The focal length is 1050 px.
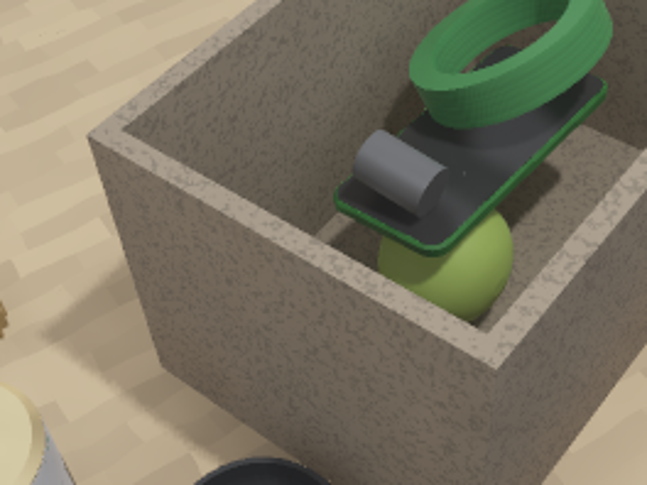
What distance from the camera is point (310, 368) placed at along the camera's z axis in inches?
17.35

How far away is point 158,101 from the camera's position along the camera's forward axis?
1.469 ft

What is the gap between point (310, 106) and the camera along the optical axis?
54.8cm

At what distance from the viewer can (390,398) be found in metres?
0.41

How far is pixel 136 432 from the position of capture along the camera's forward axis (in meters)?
0.54

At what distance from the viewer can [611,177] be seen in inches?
24.85

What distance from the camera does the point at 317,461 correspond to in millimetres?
504
